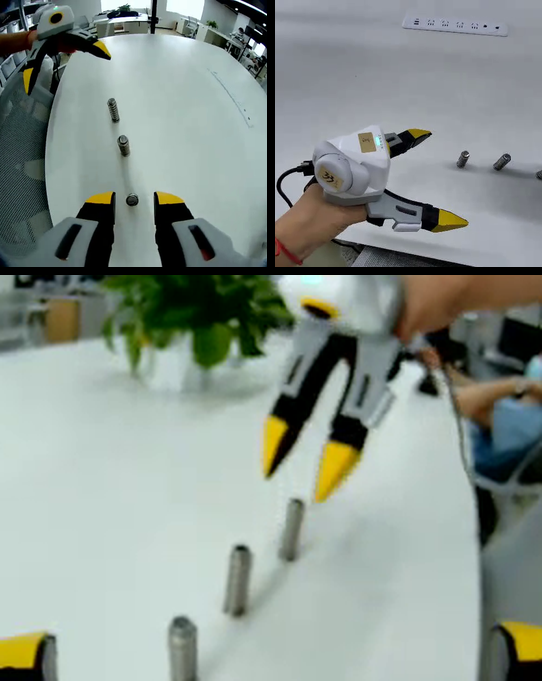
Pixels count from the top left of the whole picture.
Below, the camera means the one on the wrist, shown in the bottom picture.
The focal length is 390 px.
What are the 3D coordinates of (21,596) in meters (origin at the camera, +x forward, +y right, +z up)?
(0.240, -0.183, -0.091)

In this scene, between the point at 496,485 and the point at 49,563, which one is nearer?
the point at 49,563

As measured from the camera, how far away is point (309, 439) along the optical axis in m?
0.607

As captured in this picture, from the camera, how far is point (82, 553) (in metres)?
0.298

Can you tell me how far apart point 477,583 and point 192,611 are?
26.0 centimetres

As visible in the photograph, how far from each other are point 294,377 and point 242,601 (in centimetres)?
17.2

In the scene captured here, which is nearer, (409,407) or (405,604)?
(405,604)

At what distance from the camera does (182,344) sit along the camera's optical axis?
2.265ft

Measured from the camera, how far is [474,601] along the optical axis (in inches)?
12.02

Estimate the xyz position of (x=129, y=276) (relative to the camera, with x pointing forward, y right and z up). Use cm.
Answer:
(69.5, -29.3, 41.0)

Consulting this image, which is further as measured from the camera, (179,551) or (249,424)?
(249,424)

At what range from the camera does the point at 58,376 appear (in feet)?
2.495

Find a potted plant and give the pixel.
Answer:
(192, 305)

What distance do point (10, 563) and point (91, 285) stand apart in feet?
20.375

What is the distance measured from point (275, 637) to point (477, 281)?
314 mm

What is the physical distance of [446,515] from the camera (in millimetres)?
445

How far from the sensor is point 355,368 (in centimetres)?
27.5

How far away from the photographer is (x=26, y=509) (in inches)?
13.04
